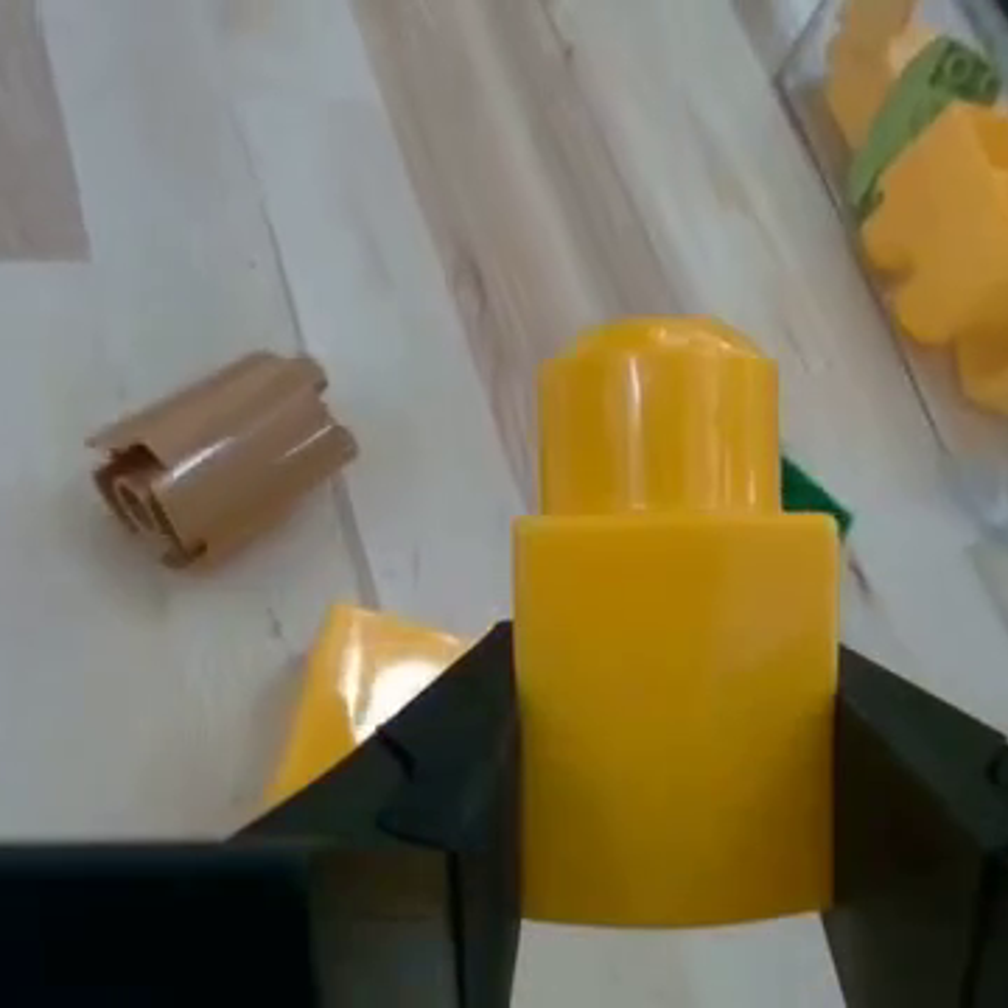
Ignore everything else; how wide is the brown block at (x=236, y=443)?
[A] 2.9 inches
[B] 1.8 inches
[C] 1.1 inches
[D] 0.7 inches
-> B
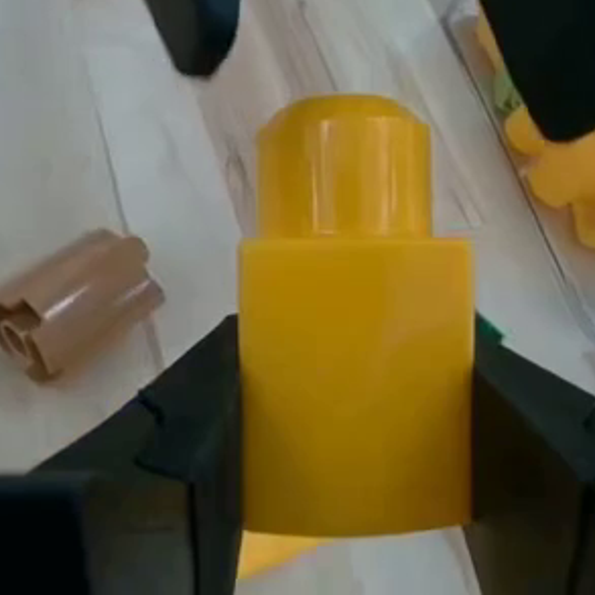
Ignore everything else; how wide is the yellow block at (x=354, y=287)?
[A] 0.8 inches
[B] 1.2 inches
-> B
